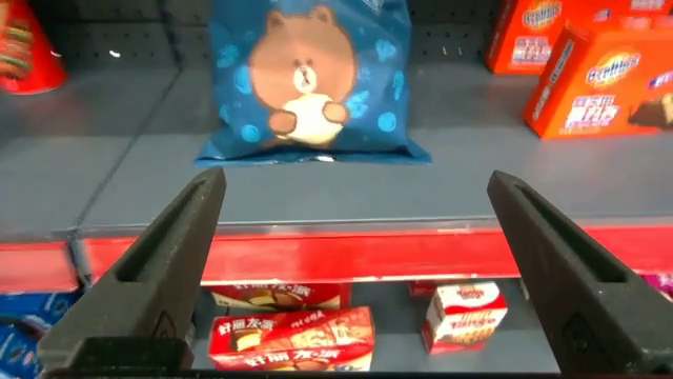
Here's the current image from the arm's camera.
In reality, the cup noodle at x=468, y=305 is 5.0 in wide.
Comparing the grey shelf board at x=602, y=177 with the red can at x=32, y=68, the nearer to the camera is the grey shelf board.
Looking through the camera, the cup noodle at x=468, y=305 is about 20.8 in away.
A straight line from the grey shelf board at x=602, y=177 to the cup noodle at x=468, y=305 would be 11.5 in long.
